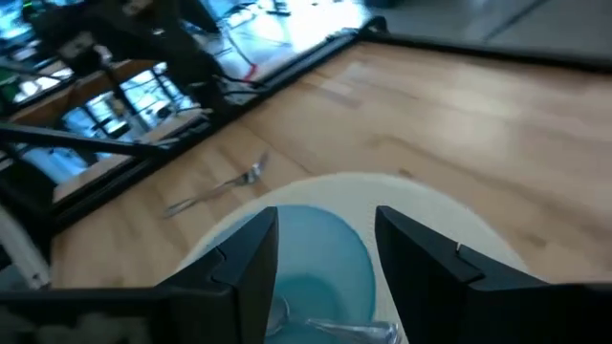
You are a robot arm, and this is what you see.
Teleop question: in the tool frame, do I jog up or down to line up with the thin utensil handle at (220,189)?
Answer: In the gripper frame, pointing straight at the thin utensil handle at (220,189) requires the gripper to move down.
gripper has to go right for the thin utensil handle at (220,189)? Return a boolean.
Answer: False
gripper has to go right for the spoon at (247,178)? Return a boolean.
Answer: False
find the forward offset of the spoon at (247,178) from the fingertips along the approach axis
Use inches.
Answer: Moving straight along its axis, the tool tip reaches the level of the spoon at (247,178) after 13.3 in.
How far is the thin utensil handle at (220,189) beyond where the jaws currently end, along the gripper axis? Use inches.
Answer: The forward distance from the fingertips along the gripper's axis to the thin utensil handle at (220,189) is 13.1 in.
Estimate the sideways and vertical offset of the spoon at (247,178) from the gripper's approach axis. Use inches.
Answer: The alignment correction needed for the spoon at (247,178) in the gripper's own frame is 3.8 in to the left and 4.7 in down.
